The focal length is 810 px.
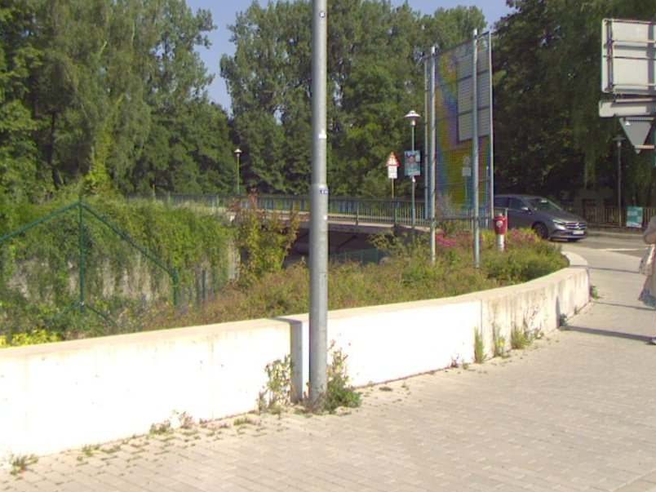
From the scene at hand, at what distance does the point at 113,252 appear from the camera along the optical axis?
27086 mm

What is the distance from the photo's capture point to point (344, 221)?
112 feet

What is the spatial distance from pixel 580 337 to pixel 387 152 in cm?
4649

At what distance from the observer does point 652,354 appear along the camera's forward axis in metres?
8.44

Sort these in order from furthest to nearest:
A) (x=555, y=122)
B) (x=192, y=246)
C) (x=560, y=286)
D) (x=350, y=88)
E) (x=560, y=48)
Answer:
(x=350, y=88) > (x=555, y=122) > (x=560, y=48) > (x=192, y=246) > (x=560, y=286)

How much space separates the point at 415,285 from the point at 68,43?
40.2 metres

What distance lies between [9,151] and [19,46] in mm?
6028

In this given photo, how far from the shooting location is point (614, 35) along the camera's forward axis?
17.8m

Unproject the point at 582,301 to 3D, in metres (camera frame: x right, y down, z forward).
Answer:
(3.51, 0.73, 11.96)

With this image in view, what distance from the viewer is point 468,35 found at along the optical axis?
12157 millimetres

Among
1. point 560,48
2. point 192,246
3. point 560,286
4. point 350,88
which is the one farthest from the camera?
point 350,88

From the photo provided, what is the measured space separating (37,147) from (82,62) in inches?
348

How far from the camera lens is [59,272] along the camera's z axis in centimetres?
2461

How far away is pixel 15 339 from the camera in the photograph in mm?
10671

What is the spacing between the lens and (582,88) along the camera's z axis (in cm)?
3628

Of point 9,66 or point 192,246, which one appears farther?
point 9,66

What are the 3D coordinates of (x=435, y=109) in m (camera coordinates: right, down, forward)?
(1.65, -2.08, 13.05)

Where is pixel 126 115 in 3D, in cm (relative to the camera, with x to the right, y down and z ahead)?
(-1242, -774, 4846)

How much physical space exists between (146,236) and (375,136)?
137 ft

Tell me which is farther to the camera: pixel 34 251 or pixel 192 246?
pixel 192 246

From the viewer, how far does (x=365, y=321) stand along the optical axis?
6.55 metres

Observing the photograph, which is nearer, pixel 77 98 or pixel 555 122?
pixel 555 122

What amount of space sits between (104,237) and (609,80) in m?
15.8
